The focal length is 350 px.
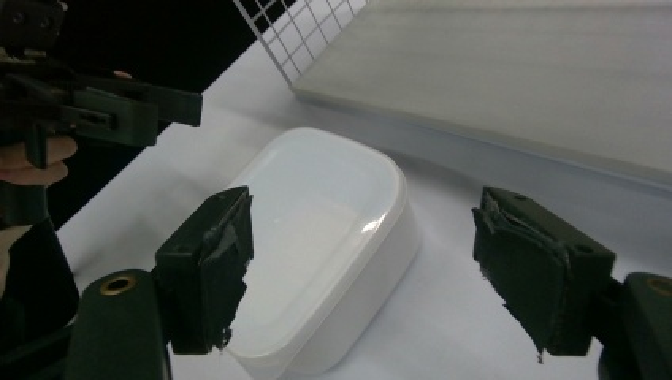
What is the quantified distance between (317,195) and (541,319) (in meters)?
0.129

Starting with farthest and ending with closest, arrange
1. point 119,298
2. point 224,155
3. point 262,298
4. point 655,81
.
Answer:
1. point 224,155
2. point 655,81
3. point 262,298
4. point 119,298

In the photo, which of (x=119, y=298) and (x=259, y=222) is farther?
(x=259, y=222)

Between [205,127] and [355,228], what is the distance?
1.048 feet

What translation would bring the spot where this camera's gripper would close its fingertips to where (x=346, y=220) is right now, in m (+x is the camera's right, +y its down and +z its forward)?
(-0.003, 0.009, 0.058)

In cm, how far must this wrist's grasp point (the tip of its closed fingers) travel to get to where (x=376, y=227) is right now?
5.0

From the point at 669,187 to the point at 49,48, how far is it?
384 millimetres

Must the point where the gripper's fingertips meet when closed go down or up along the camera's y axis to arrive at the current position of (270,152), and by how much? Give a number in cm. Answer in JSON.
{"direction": "up", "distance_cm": 3.1}

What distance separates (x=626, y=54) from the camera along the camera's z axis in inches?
8.32

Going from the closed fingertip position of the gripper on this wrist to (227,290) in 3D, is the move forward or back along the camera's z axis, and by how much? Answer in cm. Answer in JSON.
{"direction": "back", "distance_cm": 3.2}

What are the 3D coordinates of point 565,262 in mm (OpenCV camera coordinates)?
(45, 14, 67)

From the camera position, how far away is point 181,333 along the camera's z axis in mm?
70

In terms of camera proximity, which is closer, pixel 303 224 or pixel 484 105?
pixel 303 224

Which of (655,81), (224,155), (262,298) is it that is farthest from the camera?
(224,155)

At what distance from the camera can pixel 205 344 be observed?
0.071 metres

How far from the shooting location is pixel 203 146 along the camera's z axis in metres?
0.395

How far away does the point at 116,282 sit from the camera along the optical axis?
6.7cm

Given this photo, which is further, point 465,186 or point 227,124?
point 227,124

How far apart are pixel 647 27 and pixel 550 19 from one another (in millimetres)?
59

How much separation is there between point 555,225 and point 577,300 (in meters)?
0.016

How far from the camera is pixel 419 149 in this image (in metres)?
0.262

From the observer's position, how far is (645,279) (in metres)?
0.063

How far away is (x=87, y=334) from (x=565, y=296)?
85 millimetres

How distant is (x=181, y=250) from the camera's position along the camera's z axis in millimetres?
67

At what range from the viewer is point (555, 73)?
22.7 cm

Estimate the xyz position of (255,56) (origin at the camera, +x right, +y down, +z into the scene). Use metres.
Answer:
(-0.110, -0.184, 0.474)

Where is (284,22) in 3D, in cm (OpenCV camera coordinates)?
(-7.3, -24.0, 49.4)
